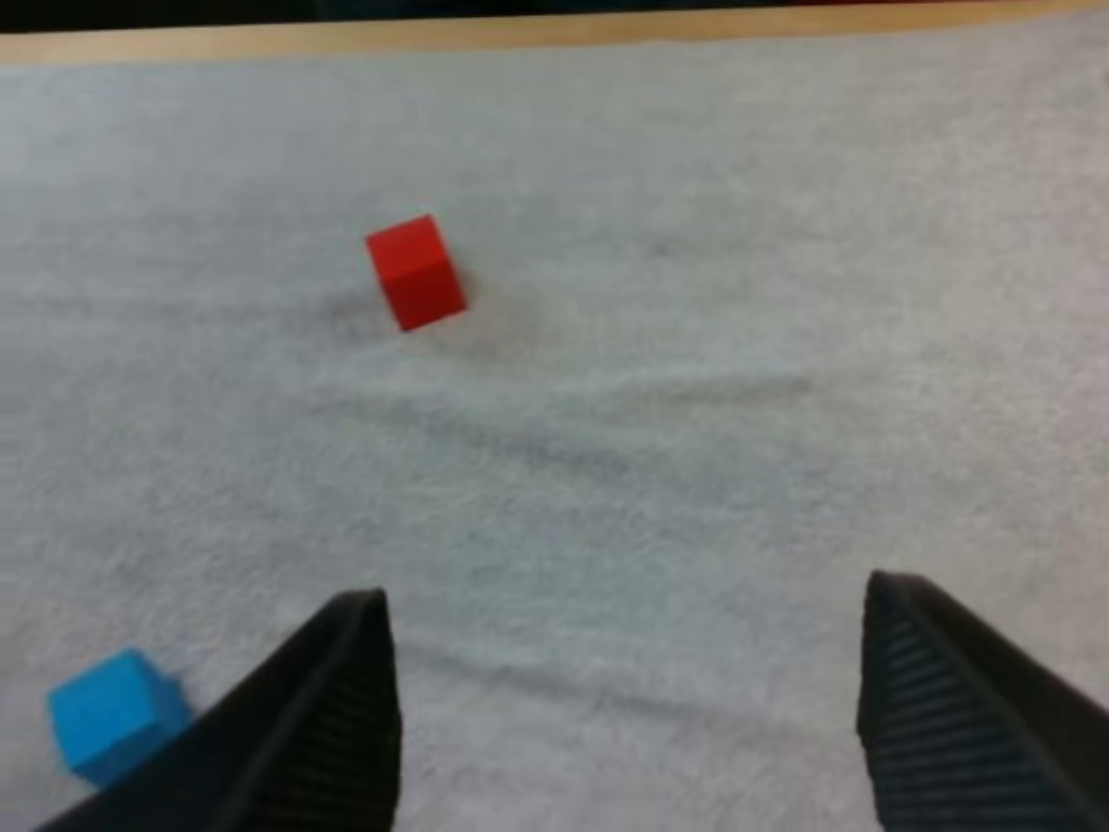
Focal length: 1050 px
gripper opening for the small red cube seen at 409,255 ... 38 millimeters
